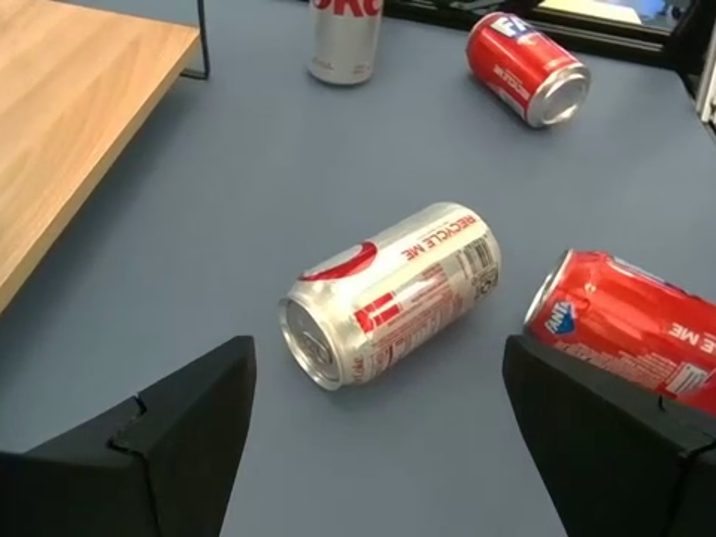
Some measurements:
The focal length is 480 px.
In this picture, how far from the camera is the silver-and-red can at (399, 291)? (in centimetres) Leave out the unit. 23.7
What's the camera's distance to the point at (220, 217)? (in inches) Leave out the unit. 13.1
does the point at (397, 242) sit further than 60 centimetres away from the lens no
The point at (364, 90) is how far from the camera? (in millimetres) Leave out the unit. 465
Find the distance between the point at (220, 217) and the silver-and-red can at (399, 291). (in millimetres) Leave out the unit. 157
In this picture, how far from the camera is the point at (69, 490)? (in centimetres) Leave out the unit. 4.3
